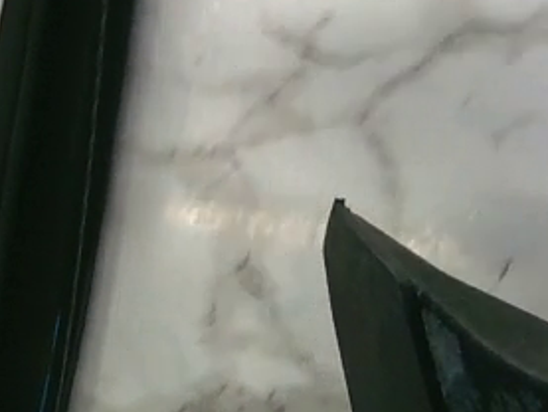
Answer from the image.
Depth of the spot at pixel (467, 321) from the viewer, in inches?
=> about 4 inches
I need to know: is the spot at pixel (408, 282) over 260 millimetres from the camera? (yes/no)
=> no
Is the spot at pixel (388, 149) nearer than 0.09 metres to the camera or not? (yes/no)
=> no
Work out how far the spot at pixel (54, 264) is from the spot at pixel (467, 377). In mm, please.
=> about 171 millimetres
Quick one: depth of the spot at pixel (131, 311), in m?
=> about 0.26 metres
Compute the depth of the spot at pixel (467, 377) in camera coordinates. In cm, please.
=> about 9 centimetres
